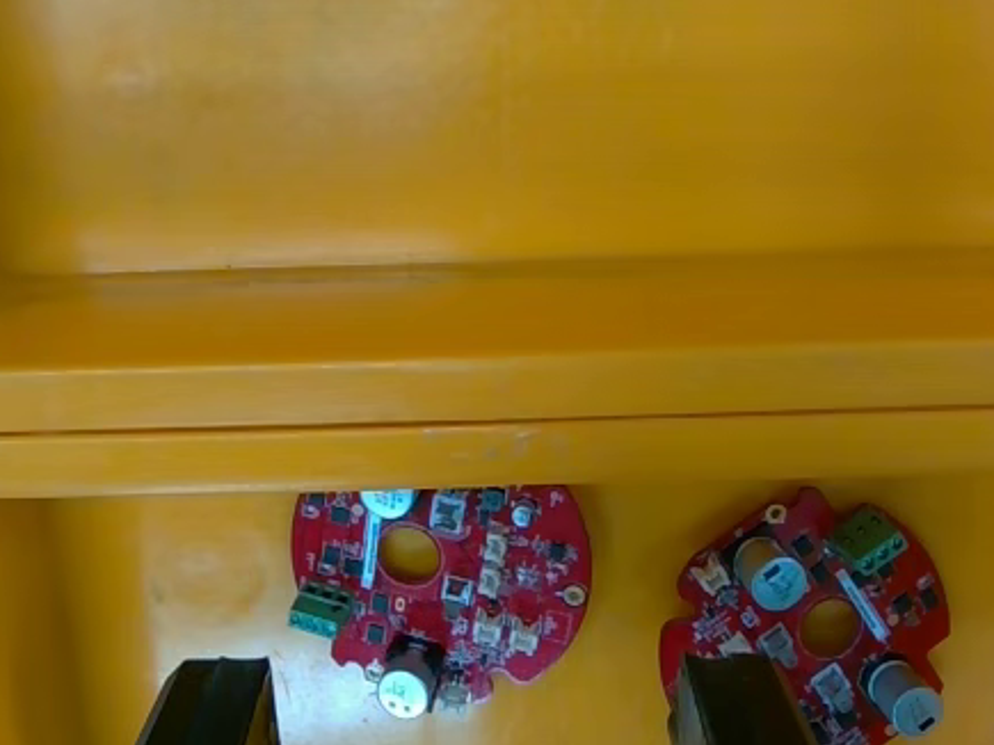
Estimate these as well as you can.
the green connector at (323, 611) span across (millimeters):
17
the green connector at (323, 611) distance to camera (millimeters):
264
